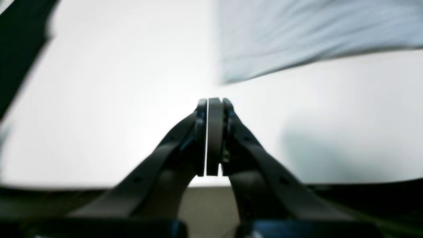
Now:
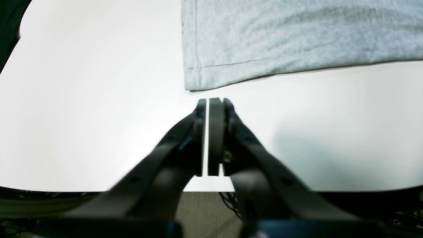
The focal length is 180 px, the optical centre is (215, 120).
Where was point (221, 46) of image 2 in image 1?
[258, 34]
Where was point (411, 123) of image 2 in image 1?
out of view
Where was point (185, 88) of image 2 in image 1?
[223, 78]
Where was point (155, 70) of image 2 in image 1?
[191, 62]
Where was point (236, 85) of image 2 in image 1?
[276, 73]
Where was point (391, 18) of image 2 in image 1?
out of view
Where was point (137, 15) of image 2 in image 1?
[170, 8]
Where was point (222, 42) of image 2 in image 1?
[260, 30]
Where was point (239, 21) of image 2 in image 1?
[277, 7]
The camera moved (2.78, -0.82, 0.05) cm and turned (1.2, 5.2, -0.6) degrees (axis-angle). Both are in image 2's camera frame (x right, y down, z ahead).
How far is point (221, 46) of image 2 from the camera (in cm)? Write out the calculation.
Same point in image 1: (258, 34)
Lens distortion: small
Without the rotation = (258, 34) rotated by (-1.2, -5.2, 0.6) degrees = (242, 40)
Disparity in x = 242 − 221 = 21 px
Pixels from centre = 242 − 215 = 27 px
Depth = (focal length × move right − pixels from centre × move ahead) ÷ disparity = (180 × 2.78 − 27 × 0.05) ÷ 21 = (500.4 − 1.35) ÷ 21 = 499.05 ÷ 21 = 23.8 cm
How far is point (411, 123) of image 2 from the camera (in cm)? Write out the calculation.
Same point in image 1: out of view, so can't triangulate
Estimated depth ≈ 16.9 cm
